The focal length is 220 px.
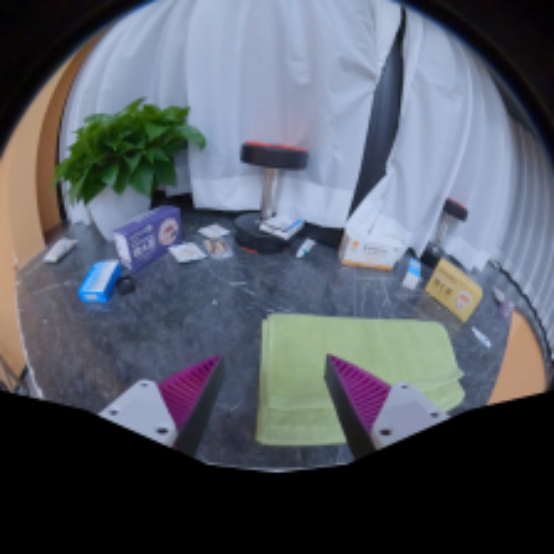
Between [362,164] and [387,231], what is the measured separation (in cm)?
20.7

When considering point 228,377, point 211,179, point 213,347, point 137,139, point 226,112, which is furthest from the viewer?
point 211,179

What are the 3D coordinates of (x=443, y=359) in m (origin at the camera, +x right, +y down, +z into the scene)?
(0.308, 0.155, 0.284)

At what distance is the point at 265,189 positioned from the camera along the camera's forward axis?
1.675ft

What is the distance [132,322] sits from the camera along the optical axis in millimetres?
303

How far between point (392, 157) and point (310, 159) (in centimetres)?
22.8

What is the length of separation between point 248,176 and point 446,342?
654mm

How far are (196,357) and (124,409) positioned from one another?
0.23 metres

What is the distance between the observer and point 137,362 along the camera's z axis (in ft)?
0.81

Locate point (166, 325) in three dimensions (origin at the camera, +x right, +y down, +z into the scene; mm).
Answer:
(-182, 81, 319)

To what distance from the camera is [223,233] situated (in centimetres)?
59.1

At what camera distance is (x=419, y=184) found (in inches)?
17.84

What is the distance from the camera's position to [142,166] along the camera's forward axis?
381 mm

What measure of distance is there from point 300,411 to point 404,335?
0.24m

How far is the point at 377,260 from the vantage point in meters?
0.55

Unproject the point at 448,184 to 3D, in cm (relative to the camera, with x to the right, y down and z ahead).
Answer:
(55.3, -29.6, 47.5)

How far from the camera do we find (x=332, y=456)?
18.4cm

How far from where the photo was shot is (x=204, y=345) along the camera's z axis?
11.96 inches

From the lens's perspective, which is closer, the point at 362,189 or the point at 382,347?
the point at 382,347

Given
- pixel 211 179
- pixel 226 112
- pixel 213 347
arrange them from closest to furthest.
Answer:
pixel 213 347, pixel 226 112, pixel 211 179

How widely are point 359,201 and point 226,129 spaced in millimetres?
407

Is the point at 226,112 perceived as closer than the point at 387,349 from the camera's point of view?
No

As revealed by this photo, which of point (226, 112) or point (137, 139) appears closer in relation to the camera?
point (137, 139)
